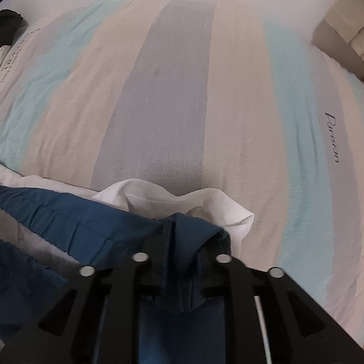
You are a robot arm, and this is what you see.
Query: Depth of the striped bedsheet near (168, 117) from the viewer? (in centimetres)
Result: 24.3 centimetres
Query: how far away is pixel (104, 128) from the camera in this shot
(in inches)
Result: 8.7 inches
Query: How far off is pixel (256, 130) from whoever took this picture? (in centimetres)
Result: 25.6 centimetres
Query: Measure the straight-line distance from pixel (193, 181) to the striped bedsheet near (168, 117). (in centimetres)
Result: 10.1 centimetres
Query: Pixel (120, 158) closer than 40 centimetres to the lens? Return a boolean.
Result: True
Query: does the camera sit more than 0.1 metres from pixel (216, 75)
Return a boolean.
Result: True
